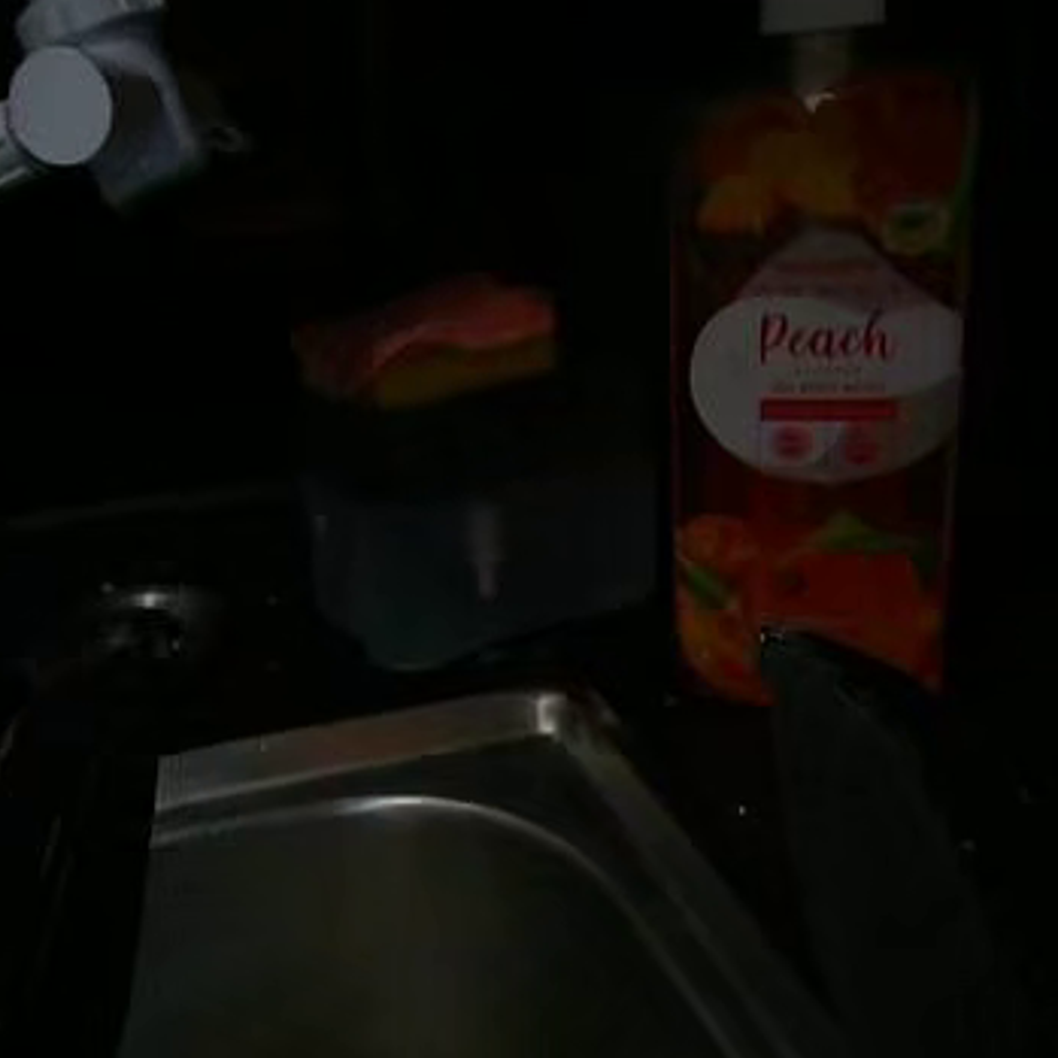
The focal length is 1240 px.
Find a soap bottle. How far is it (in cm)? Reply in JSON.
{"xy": [820, 195], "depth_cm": 36.3}
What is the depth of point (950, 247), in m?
0.361
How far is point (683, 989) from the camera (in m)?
0.358
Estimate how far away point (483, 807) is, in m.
0.450
